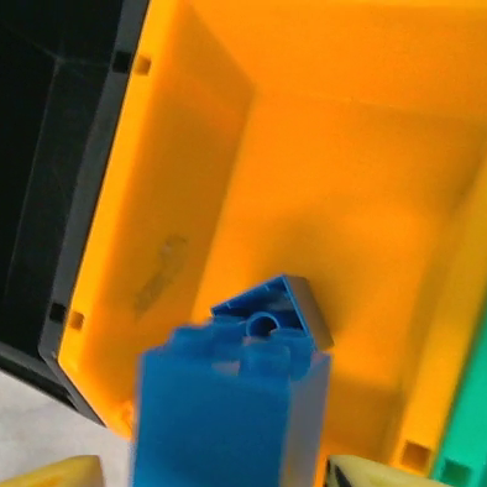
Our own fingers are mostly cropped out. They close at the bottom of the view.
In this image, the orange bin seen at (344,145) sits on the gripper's right.
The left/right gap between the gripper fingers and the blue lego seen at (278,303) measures 26 millimeters to the right.
